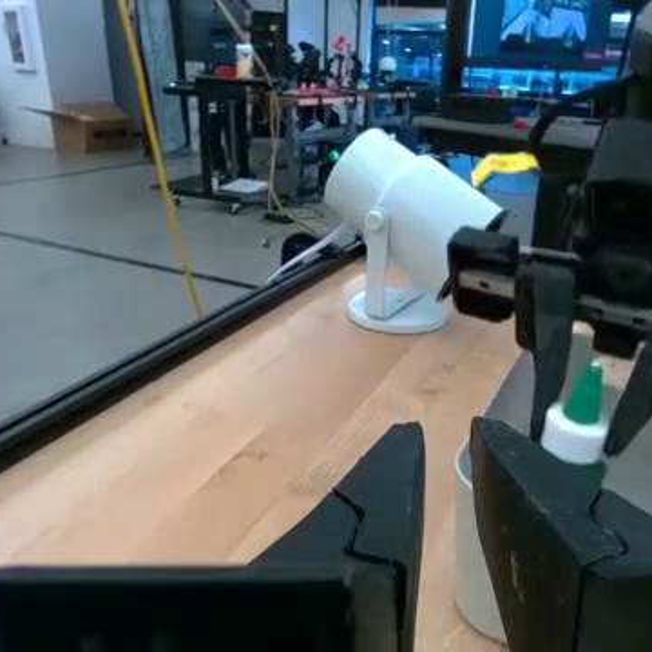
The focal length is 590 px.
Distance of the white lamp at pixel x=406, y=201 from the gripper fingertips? 43.8 cm
